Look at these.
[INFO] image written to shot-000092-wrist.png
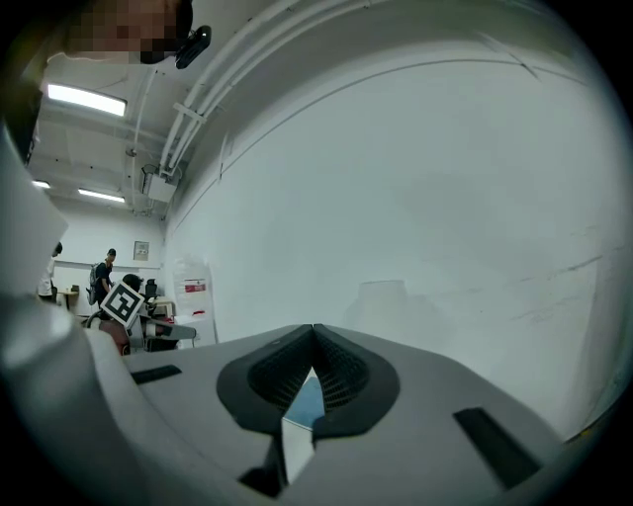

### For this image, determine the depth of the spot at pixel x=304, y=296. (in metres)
0.589

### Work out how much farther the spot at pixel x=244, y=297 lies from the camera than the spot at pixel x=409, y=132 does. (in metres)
0.402

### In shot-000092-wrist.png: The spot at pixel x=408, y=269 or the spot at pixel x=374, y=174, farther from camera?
spot at pixel x=374, y=174

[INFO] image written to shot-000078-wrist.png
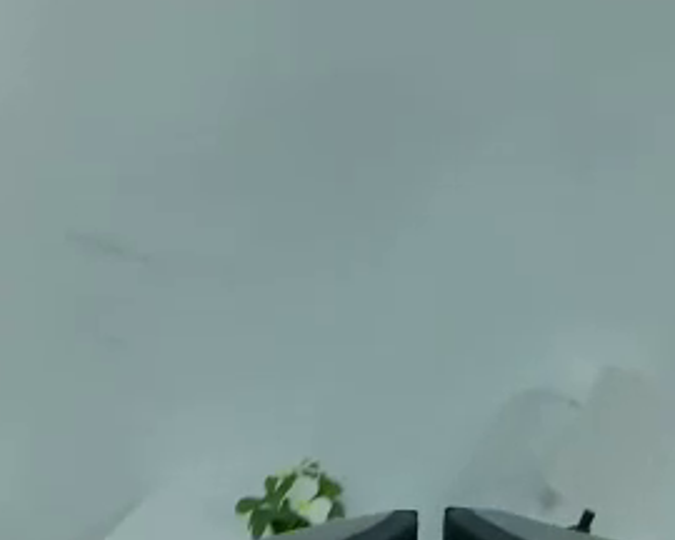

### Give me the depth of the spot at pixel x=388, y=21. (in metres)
0.541

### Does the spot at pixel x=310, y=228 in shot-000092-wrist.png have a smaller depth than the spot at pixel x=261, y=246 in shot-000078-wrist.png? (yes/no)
No.

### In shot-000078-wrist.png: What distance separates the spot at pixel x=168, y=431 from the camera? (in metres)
0.506

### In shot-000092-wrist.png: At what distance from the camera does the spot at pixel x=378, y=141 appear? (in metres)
0.481

